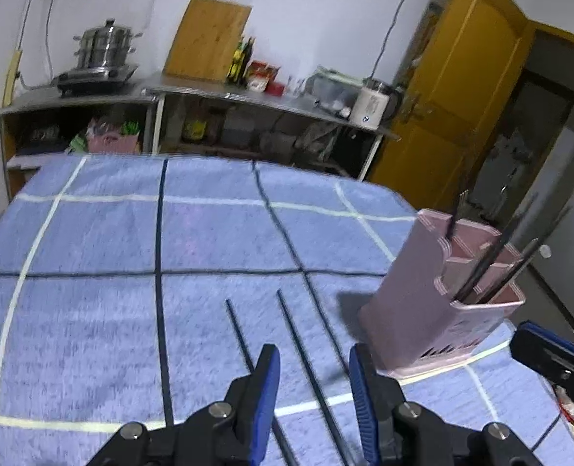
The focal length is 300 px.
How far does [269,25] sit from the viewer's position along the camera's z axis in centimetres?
129.2

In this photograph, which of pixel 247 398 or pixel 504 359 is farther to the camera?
pixel 504 359

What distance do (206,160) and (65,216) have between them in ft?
0.900

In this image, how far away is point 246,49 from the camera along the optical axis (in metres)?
1.312

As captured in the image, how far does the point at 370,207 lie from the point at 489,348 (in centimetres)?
34.5

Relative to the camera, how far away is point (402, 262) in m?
0.272

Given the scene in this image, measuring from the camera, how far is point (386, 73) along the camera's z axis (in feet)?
5.306

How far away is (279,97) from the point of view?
4.508 feet

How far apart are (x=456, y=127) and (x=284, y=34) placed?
3.728ft

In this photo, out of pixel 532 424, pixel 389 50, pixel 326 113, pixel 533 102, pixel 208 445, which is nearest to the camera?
pixel 208 445

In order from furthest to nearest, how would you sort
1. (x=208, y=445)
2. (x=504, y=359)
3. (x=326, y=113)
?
(x=326, y=113) > (x=504, y=359) > (x=208, y=445)

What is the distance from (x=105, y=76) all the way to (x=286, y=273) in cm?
109.7

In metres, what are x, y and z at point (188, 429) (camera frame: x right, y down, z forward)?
(-0.028, 0.051, 0.065)

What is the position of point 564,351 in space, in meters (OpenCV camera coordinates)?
(0.142, 0.055, 0.095)

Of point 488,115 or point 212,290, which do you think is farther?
point 488,115

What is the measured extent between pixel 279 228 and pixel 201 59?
1271 mm

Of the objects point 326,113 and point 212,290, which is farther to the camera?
point 326,113

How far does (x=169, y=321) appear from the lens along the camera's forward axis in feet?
0.817

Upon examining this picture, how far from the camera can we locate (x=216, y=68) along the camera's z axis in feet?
4.260

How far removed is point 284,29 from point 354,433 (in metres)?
1.687

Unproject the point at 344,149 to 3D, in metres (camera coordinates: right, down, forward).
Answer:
(0.332, -0.502, 1.723)

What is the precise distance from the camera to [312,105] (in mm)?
1401

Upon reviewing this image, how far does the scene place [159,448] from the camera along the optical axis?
0.195 ft
